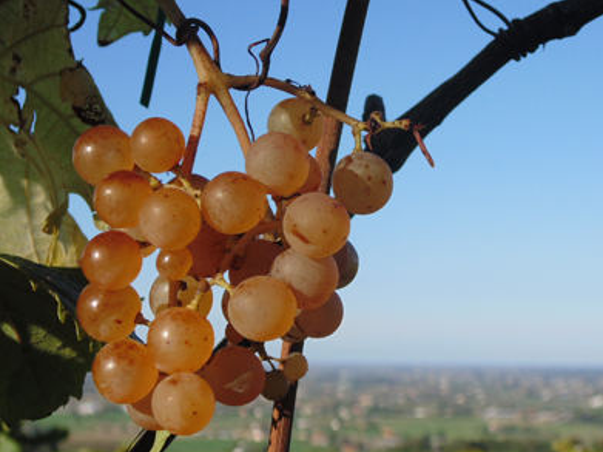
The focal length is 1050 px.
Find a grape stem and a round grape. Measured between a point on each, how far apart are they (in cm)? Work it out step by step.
Grape stem: at (245, 242), depth ≈ 27.2 cm
Round grape: at (316, 226), depth ≈ 24.8 cm
Difference in the image plane ≈ 2.0 cm
Depth difference = 27.2 − 24.8 = 2.4 cm
Distance = √(difference in the image plane² + depth difference²) = √(2.0² + 2.4²) = 3.1 cm
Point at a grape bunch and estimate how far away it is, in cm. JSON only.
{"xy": [221, 250], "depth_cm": 27.3}
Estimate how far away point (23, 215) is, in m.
0.394
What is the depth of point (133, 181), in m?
0.264
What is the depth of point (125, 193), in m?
0.264
